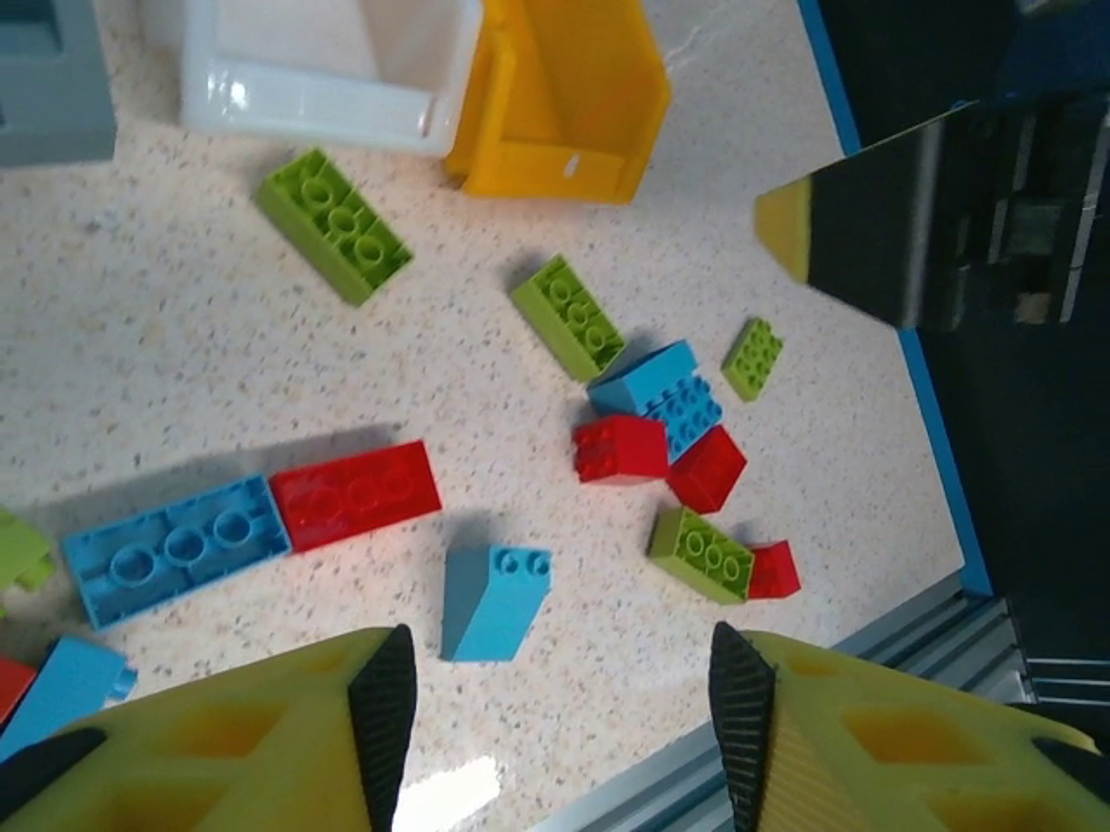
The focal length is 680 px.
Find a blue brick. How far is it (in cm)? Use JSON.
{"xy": [495, 598], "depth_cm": 28.1}
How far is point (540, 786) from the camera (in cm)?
30.9
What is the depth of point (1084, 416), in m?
0.602
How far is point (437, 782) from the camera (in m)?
0.281
